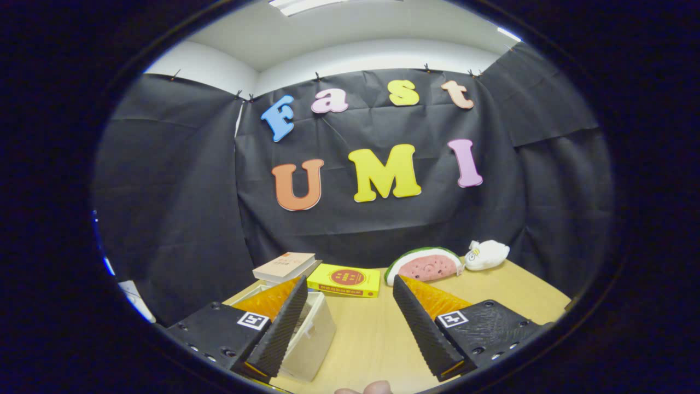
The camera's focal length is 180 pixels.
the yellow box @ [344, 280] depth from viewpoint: 0.574 meters
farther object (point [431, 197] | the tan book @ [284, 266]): Point [431, 197]
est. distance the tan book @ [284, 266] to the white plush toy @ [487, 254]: 0.810 meters
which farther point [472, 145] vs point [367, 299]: Point [472, 145]
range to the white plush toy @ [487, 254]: 0.509 meters
